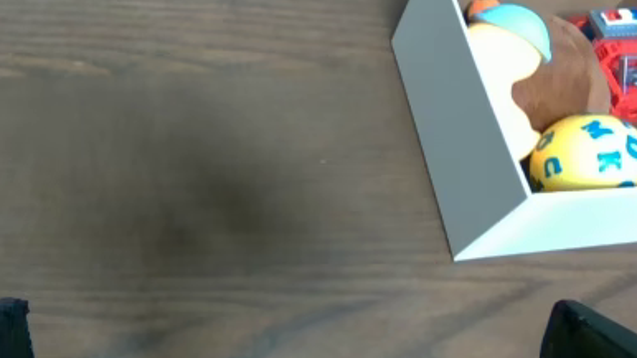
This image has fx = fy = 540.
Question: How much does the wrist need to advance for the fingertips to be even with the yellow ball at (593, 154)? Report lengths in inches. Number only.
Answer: 8.1

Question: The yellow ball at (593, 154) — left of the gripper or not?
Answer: No.

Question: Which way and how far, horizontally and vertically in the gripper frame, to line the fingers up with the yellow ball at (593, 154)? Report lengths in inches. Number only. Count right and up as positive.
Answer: 7.3, -2.9

